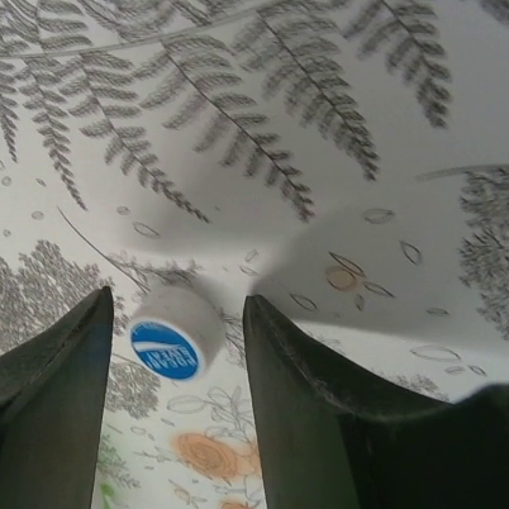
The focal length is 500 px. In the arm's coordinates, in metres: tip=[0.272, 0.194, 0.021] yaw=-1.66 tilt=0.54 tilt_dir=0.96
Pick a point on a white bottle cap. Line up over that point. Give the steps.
White bottle cap: at (176, 332)
Spot straight below the gripper: (193, 283)
Gap right in the picture ≈ 0.002 m
Gap up in the picture ≈ -0.009 m
Picture right, in the arm's axes = (cos(yaw), sin(yaw)) = (cos(-1.66), sin(-1.66)) = (-0.089, -0.996)
Picture up, in the arm's axes = (-sin(yaw), cos(yaw)) = (0.996, -0.089)
Move = gap right × picture right + gap up × picture up = 0.002 × (-0.089, -0.996) + (-0.009) × (0.996, -0.089) = (-0.009, -0.001) m
Goal = tip + move = (0.272, 0.194) + (-0.009, -0.001) = (0.263, 0.193) m
Distance to move = √((-0.009)² + (-0.001)²) = 0.009 m
Lined up to begin with (within 0.02 m)? 0.009 < 0.02, so yes
